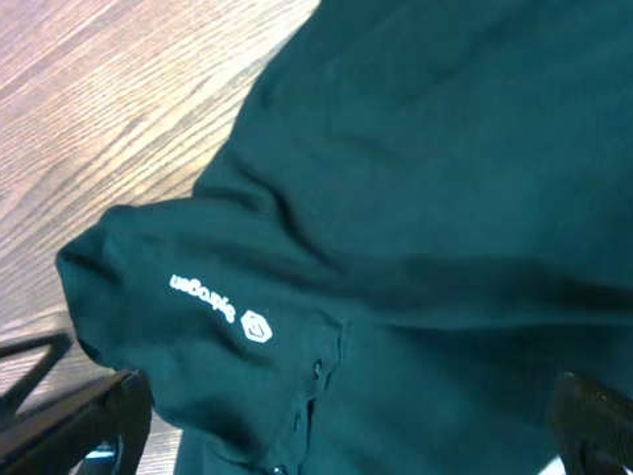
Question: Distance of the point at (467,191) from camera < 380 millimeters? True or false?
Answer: True.

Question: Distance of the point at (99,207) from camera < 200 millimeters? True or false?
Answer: False.

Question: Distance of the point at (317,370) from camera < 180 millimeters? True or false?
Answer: False.

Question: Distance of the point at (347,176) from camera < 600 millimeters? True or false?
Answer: True.

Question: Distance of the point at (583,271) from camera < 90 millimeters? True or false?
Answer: False.

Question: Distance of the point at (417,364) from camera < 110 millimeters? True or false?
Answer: False.

